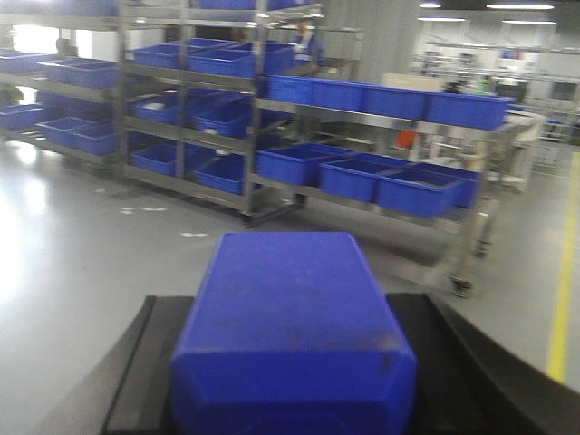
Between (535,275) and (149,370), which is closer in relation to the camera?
(149,370)

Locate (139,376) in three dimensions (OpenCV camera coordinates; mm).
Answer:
(-27, 32, 82)

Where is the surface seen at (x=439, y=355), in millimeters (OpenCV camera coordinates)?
(30, 30, 89)

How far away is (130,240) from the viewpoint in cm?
256.1

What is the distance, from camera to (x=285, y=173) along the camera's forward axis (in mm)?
2613

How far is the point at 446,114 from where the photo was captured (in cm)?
206.9

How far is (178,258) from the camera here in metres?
2.451

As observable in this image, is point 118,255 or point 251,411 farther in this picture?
point 118,255

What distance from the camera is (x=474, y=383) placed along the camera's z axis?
81mm

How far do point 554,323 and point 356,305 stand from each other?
2.476 metres

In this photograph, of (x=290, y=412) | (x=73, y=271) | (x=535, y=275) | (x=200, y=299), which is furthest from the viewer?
(x=535, y=275)

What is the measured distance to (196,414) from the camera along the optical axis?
72 millimetres

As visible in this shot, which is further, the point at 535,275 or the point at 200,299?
the point at 535,275

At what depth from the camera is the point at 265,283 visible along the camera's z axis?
99mm

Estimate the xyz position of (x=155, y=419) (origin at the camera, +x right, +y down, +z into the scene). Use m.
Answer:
(-0.021, 0.035, 0.073)

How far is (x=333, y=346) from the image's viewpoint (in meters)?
0.077

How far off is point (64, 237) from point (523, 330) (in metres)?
2.394

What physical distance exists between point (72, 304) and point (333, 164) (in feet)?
4.905

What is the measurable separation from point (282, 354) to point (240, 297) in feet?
0.066

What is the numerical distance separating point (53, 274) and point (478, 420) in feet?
7.998

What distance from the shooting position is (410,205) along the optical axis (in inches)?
85.95

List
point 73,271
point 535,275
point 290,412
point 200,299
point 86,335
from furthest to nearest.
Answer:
point 535,275, point 73,271, point 86,335, point 200,299, point 290,412

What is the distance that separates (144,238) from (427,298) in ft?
8.679
